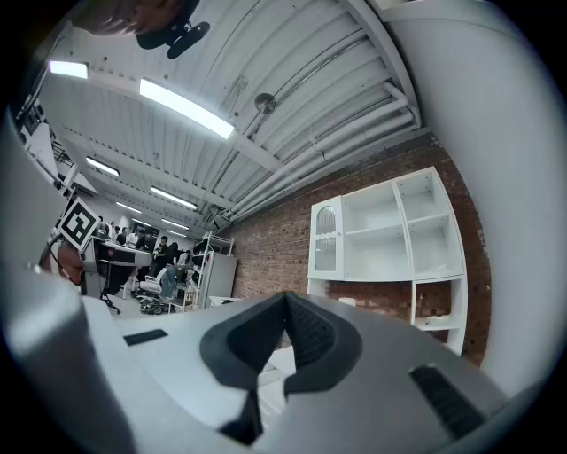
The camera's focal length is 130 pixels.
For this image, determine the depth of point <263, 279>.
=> ~195.6 cm
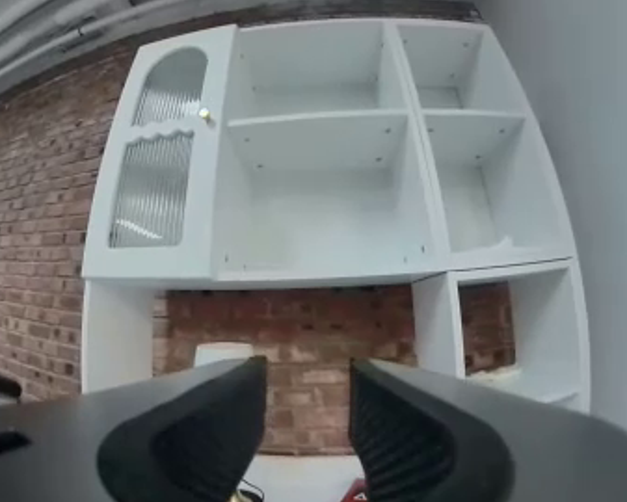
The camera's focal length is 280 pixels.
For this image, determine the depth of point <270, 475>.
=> ~61.0 cm
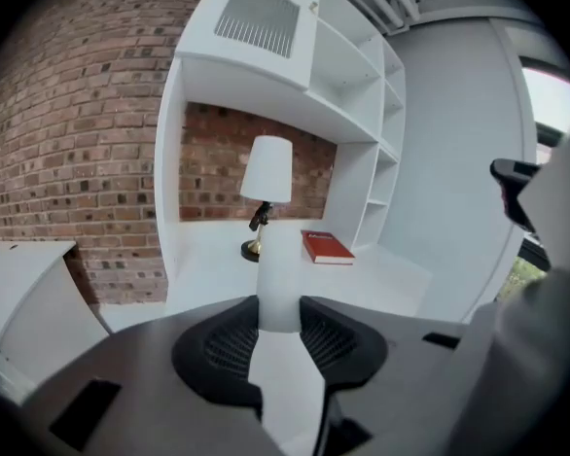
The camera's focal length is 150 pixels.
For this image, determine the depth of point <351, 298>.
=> ~37.8 cm
